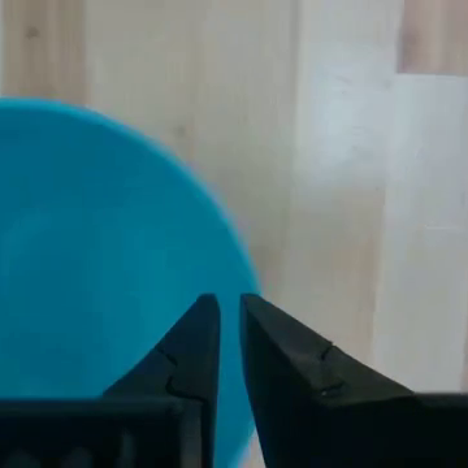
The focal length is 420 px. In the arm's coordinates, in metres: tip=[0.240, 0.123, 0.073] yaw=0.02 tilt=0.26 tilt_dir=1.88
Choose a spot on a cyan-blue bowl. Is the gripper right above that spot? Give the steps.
Cyan-blue bowl: at (20, 241)
Spot straight below the gripper: (224, 254)
Offset right in the picture ≈ -0.082 m
Offset up in the picture ≈ 0.009 m
Picture right, in the arm's axes = (cos(yaw), sin(yaw)) = (cos(0.02), sin(0.02)) = (1.000, 0.020)
Picture up, in the arm's axes = (-sin(yaw), cos(yaw)) = (-0.020, 1.000)
Move = offset right × picture right + offset up × picture up = -0.082 × (1.000, 0.020) + 0.009 × (-0.020, 1.000) = (-0.082, 0.007) m
Target = tip + move = (0.240, 0.123) + (-0.082, 0.007) = (0.158, 0.130) m
Distance to move = √((-0.082)² + 0.007²) = 0.082 m
Lined up (within 0.02 m)? 0.082 ≥ 0.02, so no
